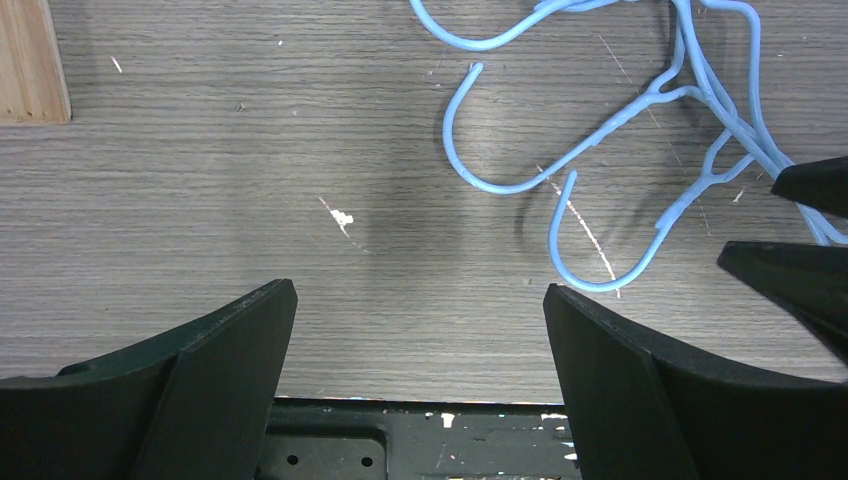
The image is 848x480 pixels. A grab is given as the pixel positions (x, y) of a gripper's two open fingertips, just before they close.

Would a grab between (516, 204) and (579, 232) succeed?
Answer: Yes

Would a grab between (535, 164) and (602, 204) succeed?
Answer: No

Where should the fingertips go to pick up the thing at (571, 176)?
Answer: [[531, 194], [580, 213]]

